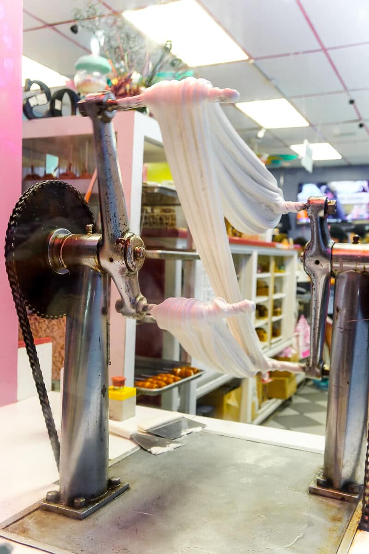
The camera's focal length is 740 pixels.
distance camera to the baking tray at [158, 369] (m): 3.59
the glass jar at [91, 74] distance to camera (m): 3.21
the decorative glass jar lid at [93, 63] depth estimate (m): 3.22
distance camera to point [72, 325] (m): 1.97
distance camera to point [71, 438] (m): 1.96
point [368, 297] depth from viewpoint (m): 2.02
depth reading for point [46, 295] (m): 2.04
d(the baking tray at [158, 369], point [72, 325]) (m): 1.66
